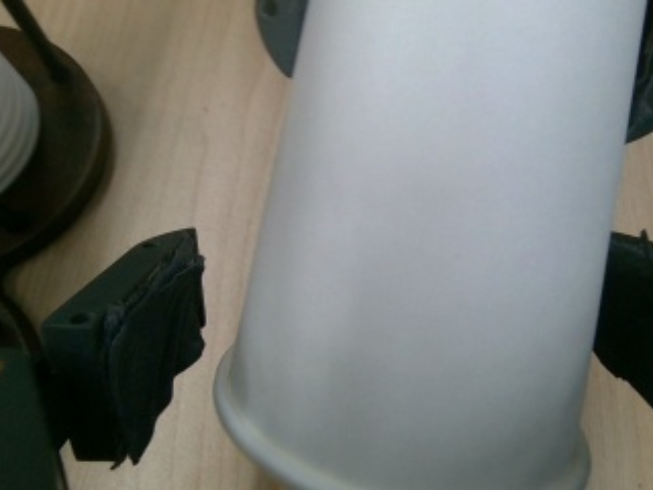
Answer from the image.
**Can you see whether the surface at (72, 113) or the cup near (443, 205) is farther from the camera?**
The surface at (72, 113) is farther.

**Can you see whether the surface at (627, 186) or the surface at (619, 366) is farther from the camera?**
The surface at (627, 186) is farther.

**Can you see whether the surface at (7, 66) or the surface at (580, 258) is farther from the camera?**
The surface at (7, 66) is farther.

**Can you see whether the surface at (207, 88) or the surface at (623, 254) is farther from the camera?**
The surface at (207, 88) is farther.

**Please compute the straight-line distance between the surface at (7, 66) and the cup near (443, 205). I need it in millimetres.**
181 mm or so.

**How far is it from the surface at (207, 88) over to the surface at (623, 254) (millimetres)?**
I'd say 178 mm.

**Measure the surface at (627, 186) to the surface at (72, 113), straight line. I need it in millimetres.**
Looks like 239 mm.

